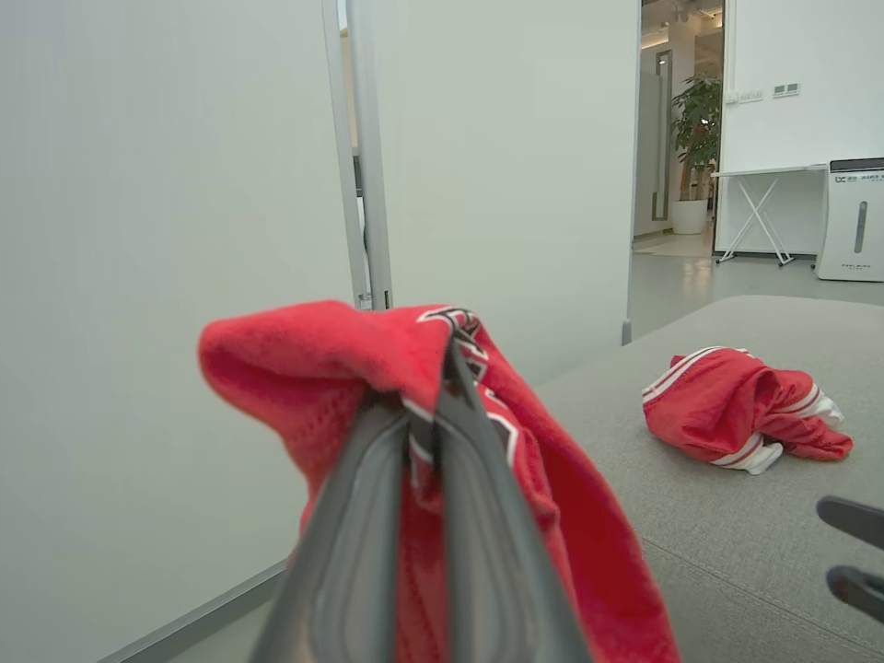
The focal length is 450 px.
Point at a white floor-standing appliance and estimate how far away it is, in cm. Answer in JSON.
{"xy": [862, 216], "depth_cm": 230.3}
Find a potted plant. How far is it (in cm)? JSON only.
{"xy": [700, 110], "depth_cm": 399.7}
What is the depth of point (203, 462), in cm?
64.6
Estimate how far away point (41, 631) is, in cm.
53.8
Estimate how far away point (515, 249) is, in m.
1.000
